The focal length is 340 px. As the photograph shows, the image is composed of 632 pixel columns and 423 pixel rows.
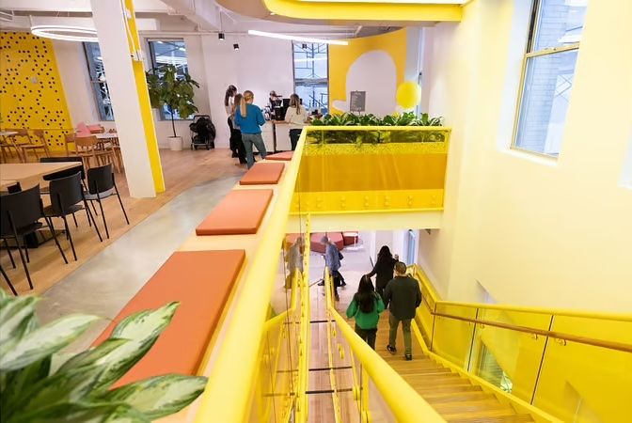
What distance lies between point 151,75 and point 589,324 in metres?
12.6

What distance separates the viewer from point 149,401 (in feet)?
1.39

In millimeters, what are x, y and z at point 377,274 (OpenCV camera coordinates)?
(1217, 1254, 6797)

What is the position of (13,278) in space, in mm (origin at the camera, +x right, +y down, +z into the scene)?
(-2200, 489, 2504)

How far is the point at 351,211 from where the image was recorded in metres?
6.24

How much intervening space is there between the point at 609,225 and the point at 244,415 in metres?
3.40

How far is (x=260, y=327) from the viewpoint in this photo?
75 centimetres

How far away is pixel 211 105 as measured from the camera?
12.1m

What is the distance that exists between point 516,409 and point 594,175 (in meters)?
2.33

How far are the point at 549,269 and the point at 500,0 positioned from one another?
339 centimetres

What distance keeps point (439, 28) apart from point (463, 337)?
5189 mm

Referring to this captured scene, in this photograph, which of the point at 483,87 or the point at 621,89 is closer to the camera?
the point at 621,89

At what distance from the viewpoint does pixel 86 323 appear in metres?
0.41

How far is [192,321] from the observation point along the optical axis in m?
1.57

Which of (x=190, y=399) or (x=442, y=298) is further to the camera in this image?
(x=442, y=298)

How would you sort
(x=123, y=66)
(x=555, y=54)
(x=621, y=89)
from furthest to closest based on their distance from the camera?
1. (x=123, y=66)
2. (x=555, y=54)
3. (x=621, y=89)

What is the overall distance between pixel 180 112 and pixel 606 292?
11.8 m

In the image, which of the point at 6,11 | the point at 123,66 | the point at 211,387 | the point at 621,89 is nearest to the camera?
the point at 211,387

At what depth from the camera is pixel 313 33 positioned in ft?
39.9

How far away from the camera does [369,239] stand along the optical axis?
1384 centimetres

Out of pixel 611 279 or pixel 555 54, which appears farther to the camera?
pixel 555 54

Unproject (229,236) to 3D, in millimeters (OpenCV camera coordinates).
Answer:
(-684, 196, 2705)

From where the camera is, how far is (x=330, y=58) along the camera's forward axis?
11234 millimetres
